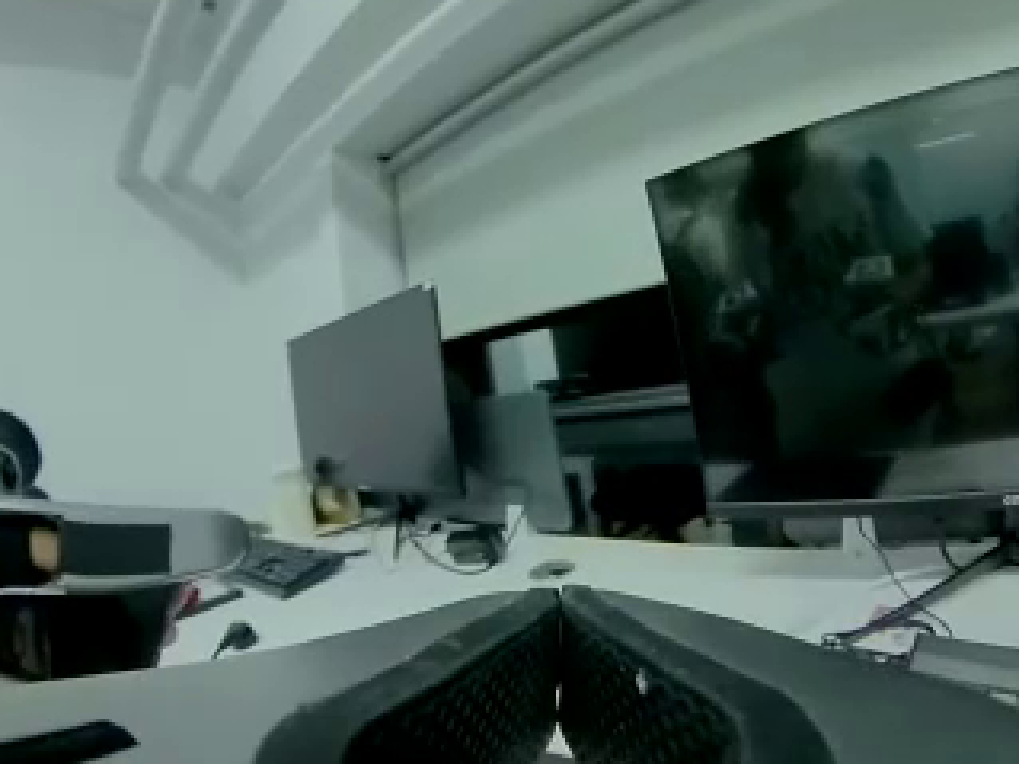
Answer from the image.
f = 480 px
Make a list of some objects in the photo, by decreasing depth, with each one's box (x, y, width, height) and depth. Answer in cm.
gray computer monitor: [287, 285, 176, 214], 88.8 cm
gray computer monitor: [454, 390, 121, 144], 80.6 cm
black keyboard: [224, 537, 121, 61], 72.2 cm

